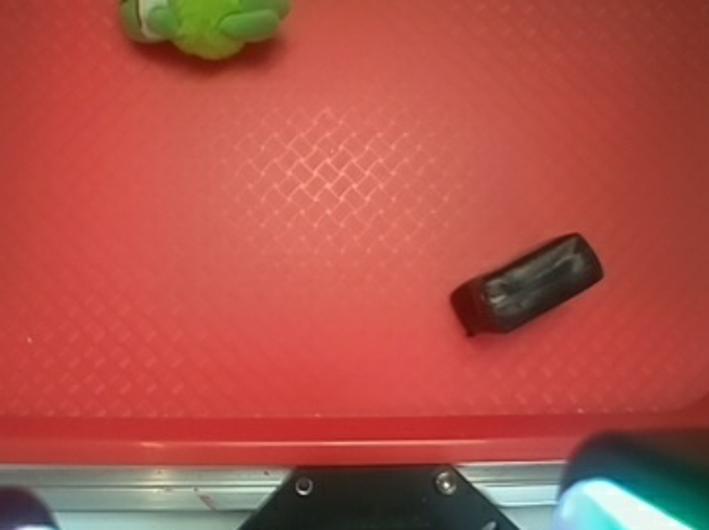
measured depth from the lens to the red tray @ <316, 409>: 28.1 cm
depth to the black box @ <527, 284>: 25.7 cm
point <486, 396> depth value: 28.6 cm
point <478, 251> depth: 29.4 cm
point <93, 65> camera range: 29.2 cm
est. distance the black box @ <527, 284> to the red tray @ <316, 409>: 10.4 cm
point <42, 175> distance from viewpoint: 28.4 cm
